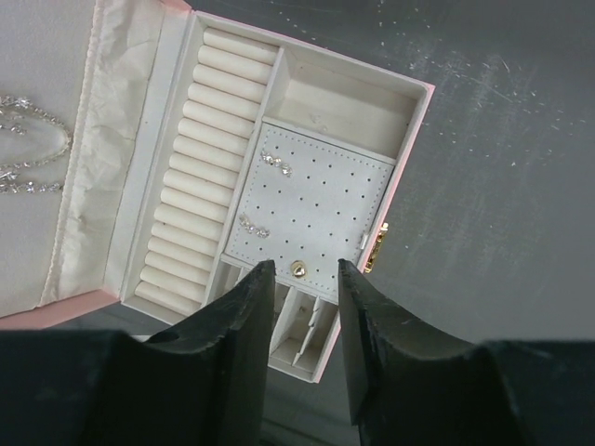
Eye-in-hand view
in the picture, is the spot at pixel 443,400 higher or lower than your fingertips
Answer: Lower.
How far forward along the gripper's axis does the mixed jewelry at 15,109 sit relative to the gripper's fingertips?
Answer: 8.4cm.
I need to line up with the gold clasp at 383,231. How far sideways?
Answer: 5.4cm to the right.
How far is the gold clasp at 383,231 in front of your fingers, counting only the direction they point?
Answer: 7.6cm.
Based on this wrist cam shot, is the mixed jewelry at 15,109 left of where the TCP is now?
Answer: Yep.
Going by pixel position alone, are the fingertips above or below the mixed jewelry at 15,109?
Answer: Below.
